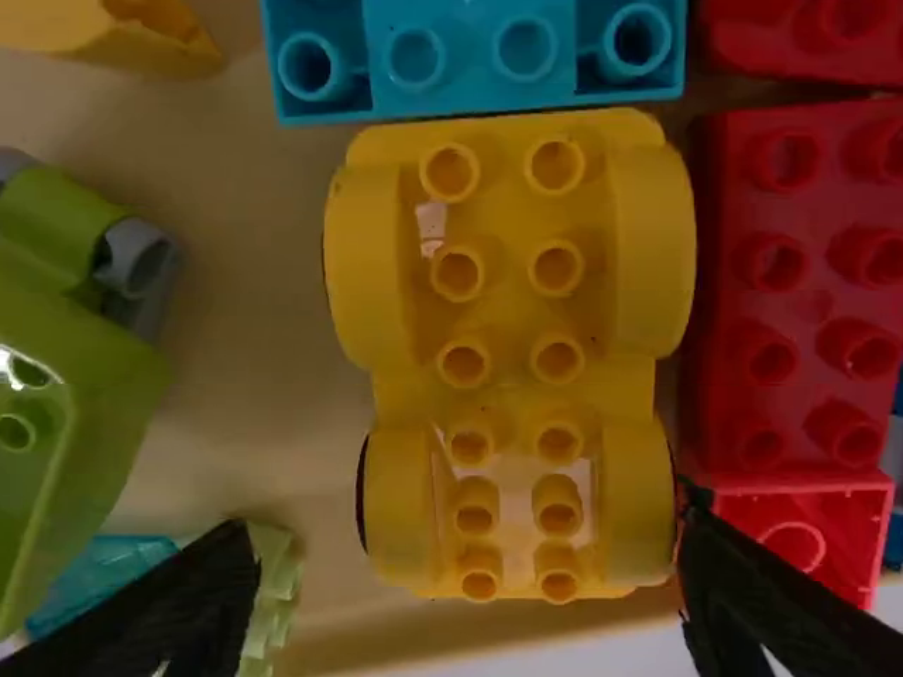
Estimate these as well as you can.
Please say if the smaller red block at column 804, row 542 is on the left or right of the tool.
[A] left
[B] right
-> B
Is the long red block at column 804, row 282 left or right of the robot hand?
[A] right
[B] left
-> A
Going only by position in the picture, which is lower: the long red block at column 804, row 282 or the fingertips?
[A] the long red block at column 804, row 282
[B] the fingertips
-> B
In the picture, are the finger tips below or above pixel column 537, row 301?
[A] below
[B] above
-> A
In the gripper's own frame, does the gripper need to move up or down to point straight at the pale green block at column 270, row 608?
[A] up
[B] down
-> B
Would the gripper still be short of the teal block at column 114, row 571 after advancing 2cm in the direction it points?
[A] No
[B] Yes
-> B
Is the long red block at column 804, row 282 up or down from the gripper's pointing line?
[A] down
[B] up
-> B
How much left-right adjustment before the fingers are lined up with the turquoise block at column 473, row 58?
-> right by 0.1cm
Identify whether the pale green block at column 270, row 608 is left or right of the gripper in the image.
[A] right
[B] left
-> B
